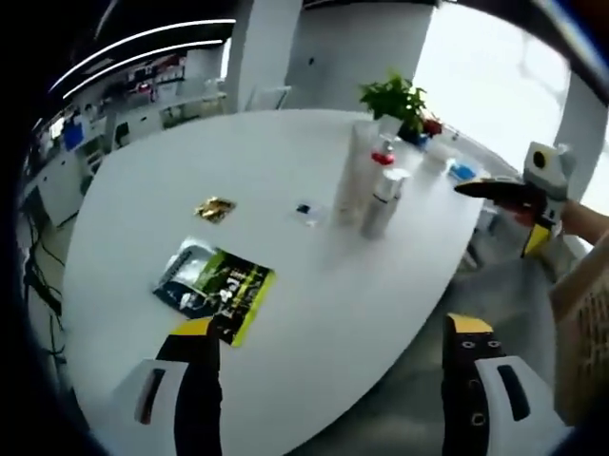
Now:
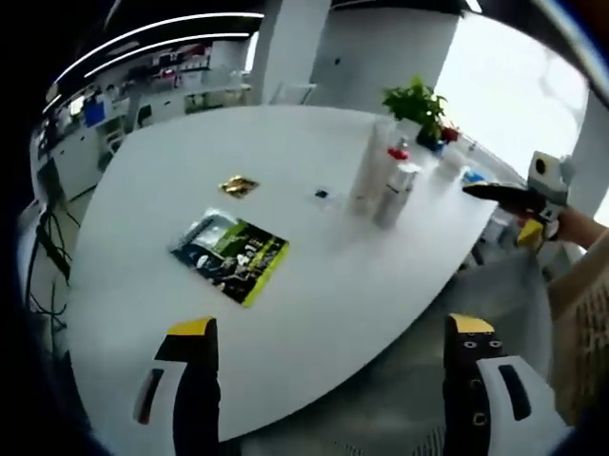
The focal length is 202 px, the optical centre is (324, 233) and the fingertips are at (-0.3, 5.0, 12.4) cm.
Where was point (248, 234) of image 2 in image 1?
[229, 265]
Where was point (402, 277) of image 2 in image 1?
[396, 292]
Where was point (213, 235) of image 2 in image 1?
[193, 269]
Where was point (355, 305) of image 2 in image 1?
[350, 330]
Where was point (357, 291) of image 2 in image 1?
[350, 314]
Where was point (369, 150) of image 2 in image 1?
[351, 156]
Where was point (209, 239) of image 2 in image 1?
[189, 275]
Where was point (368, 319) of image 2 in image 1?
[365, 343]
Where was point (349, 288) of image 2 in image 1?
[342, 312]
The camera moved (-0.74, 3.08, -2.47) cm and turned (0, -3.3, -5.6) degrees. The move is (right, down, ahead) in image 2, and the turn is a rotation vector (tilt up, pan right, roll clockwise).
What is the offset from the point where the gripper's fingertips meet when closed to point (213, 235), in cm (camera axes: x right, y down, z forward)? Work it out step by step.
In image 1: (193, 269)
Lens distortion: too large to triangulate
Estimated depth ~ 27.7 cm
Right of the camera ~ -17.0 cm
Down from the camera ~ 0.2 cm
From the fingertips = (right, down, depth) - fingertips = (-17.0, 0.2, 27.7) - (-0.3, 5.0, 12.4) = (-16.7, -4.8, 15.3) cm
Would closing now pinch that exact spot? no
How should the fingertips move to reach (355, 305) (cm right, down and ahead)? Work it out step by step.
In image 1: (350, 330)
Lens distortion: too large to triangulate
Estimated depth ~ 25.2 cm
Right of the camera ~ 4.1 cm
Down from the camera ~ 9.4 cm
From the fingertips = (right, down, depth) - fingertips = (4.1, 9.4, 25.2) - (-0.3, 5.0, 12.4) = (4.4, 4.4, 12.8) cm
Would closing now pinch that exact spot? no
